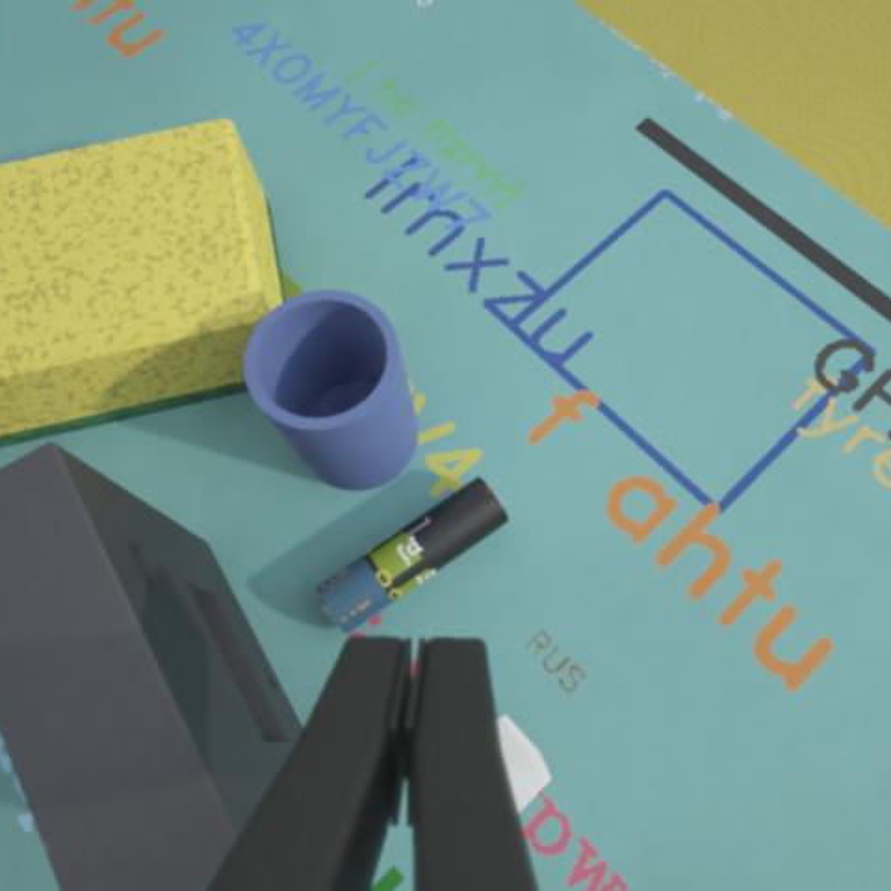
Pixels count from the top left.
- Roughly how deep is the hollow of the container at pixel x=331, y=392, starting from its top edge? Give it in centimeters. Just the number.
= 4.3
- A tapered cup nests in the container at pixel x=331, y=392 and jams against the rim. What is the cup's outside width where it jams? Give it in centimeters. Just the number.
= 2.9
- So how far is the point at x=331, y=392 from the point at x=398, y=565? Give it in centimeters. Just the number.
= 5.6
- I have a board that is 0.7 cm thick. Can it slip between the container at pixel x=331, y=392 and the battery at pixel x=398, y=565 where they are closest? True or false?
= true
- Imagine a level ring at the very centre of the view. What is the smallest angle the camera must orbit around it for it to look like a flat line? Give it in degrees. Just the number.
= 69
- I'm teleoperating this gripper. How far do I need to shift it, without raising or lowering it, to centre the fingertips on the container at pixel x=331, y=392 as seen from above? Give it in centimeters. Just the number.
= 7.6
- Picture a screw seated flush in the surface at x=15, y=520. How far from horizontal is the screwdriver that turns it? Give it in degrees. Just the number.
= 90
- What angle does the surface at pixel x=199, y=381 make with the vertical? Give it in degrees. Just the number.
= 2
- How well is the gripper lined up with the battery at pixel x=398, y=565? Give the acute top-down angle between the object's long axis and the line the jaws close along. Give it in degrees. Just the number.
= 36
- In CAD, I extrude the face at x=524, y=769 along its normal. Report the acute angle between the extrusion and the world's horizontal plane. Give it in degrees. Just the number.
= 85
